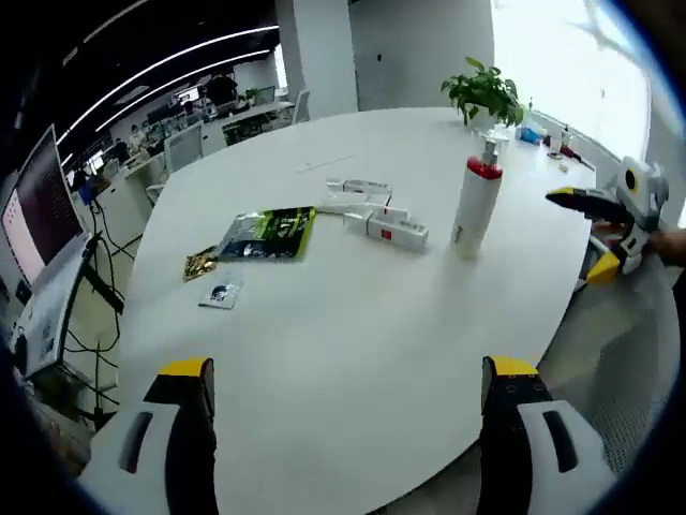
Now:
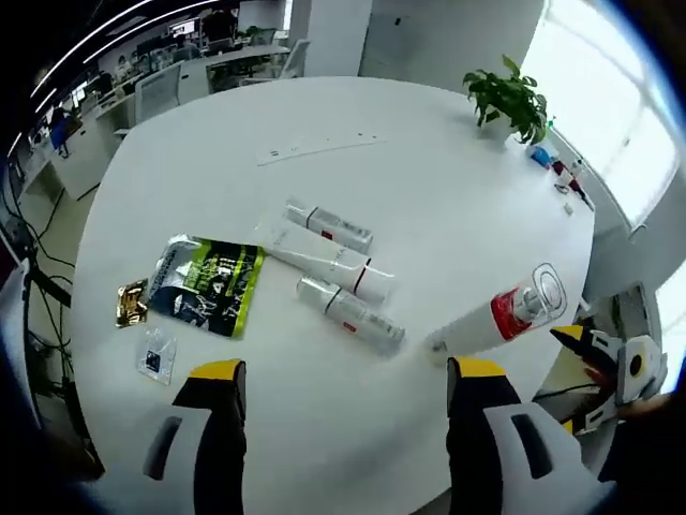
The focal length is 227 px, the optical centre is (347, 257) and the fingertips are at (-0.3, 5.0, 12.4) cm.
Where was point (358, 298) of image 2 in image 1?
[388, 215]
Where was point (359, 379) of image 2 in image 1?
[398, 272]
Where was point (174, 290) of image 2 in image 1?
[243, 242]
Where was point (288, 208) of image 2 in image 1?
[328, 184]
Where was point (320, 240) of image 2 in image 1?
[354, 194]
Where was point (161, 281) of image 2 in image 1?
[231, 240]
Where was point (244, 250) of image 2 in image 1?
[300, 211]
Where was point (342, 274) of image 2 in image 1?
[373, 207]
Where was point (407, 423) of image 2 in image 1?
[442, 293]
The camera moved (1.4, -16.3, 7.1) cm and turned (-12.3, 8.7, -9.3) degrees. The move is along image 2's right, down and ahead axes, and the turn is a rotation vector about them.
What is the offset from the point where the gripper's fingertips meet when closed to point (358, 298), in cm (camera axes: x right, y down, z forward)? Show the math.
Same point in image 1: (388, 215)
Lens distortion: small
With the camera's turn undone = (388, 215) rotated by (12.3, -8.7, 9.3) degrees = (365, 168)
Disparity in y = 168 - 298 = -130 px
Pixels from centre = 168 - 257 = -89 px
Depth = (focal length × move down - pixels from centre × move ahead) / disparity = (227 × (-16.3) - (-89) × 7.1) / (-130) = (-3700.1 - (-631.9)) / (-130) = -3068.2 / (-130) = 23.6 cm
Right of the camera = (x - centre x) × depth / focal length = (358 - 347) × 23.6 / 227 = 1.1 cm
Down from the camera = (y - centre y) × depth / focal length = (298 - 257) × 23.6 / 227 = 4.3 cm
From the fingertips = (right, down, depth) - fingertips = (1.1, 4.3, 23.6) - (-0.3, 5.0, 12.4) = (1.4, -0.7, 11.2) cm
If I closed now, would that point be between the fingertips? no
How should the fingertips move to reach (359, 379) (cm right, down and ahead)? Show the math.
Same point in image 1: (398, 272)
Lens distortion: too large to triangulate
Depth by eye ≈ 21.6 cm
Right of the camera ≈ 1.3 cm
Down from the camera ≈ 12.9 cm
From the fingertips = (right, down, depth) - fingertips = (1.3, 12.9, 21.6) - (-0.3, 5.0, 12.4) = (1.6, 7.9, 9.2) cm
If I closed now, would that point be between the fingertips? no
